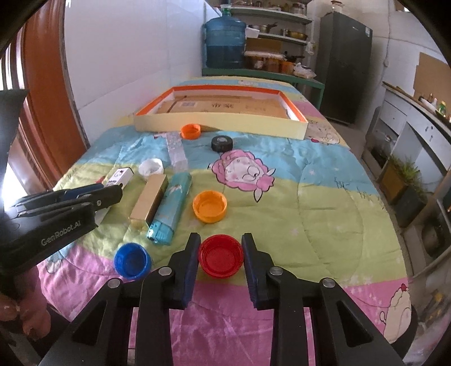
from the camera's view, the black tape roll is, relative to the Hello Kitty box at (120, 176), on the right.
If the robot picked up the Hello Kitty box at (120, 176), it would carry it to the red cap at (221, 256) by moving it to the right in the frame.
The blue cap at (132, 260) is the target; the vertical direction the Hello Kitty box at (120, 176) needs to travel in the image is down.
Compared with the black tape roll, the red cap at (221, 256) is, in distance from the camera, closer.
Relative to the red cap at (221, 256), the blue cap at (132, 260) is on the left in the image.
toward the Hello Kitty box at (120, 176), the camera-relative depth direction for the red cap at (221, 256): farther
